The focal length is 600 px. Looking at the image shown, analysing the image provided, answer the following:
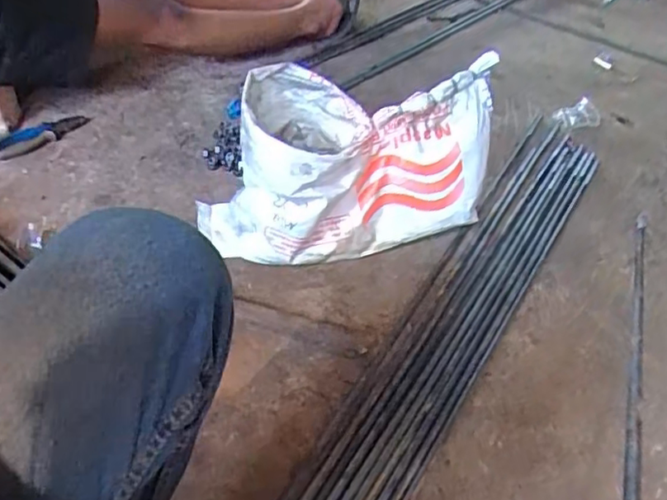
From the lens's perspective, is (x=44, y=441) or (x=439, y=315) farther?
(x=439, y=315)

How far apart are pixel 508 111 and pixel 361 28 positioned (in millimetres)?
438

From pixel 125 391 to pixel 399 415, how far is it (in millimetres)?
530

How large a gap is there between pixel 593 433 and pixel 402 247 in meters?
0.40

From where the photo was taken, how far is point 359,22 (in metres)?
1.47

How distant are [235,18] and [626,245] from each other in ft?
3.00

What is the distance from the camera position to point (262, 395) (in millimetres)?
819

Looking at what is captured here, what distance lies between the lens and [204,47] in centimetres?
130.5

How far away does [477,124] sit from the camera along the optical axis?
96.2 centimetres

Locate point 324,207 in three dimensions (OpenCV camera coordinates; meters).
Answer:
(-0.014, -0.062, 0.886)

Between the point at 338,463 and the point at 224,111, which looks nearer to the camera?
the point at 338,463

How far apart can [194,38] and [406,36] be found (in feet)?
1.84

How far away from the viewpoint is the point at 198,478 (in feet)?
2.40

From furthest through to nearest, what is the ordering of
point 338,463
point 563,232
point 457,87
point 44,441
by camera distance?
point 563,232, point 457,87, point 338,463, point 44,441

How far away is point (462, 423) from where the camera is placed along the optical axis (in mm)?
810

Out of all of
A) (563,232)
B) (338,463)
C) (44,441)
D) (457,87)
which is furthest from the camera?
(563,232)

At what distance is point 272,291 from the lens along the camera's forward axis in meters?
0.94

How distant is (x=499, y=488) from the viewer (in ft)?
2.50

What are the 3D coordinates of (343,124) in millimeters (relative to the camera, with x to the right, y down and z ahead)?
(16, -190, 910)

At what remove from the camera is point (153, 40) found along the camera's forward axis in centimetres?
126.4

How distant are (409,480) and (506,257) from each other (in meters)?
0.43

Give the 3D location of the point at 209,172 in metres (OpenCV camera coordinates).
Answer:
(-0.235, -0.147, 1.138)

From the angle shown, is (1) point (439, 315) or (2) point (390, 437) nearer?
(2) point (390, 437)
